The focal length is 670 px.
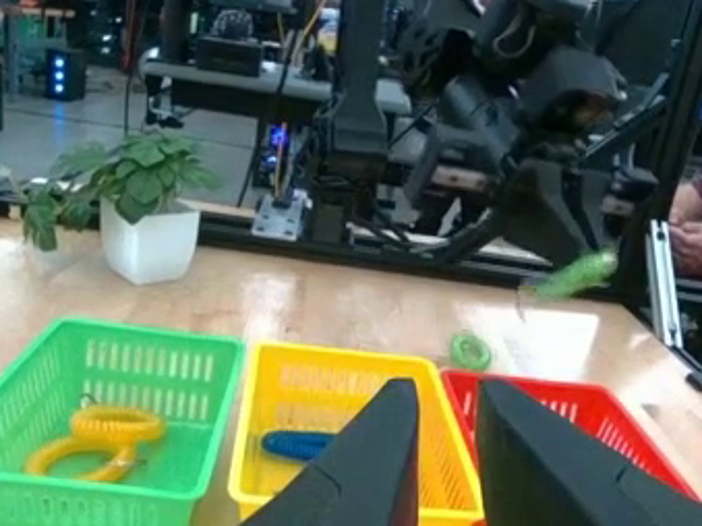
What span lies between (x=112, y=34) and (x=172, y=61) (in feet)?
9.971

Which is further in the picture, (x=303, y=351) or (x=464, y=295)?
(x=464, y=295)

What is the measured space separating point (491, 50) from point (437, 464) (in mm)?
286

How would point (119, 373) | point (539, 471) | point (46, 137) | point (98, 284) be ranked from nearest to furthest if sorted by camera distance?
point (539, 471), point (119, 373), point (98, 284), point (46, 137)

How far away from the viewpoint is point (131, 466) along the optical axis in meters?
0.360

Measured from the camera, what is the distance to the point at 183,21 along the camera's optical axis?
44.72 inches

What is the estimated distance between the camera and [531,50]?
0.455 meters

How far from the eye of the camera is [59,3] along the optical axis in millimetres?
3758

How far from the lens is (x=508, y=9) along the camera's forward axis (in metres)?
0.450

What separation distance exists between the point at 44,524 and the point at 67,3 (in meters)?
4.071

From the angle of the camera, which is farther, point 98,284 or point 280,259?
point 280,259

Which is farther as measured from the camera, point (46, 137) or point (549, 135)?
point (46, 137)

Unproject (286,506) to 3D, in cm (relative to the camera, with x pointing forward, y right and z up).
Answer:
(6.5, -0.6, -2.4)

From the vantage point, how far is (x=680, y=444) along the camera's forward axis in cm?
48.7

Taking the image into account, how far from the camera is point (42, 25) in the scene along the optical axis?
3785 mm

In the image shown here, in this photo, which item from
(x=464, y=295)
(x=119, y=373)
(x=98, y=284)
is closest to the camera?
(x=119, y=373)

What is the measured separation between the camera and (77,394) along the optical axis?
1.326 ft

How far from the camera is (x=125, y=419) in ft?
1.251

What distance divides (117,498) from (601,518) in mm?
252

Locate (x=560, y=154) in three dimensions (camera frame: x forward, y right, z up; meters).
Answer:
(0.434, 0.137, 0.071)

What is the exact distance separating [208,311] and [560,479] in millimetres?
534

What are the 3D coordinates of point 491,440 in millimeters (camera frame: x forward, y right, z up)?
(89, 19, -24)

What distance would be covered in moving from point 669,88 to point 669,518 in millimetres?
750
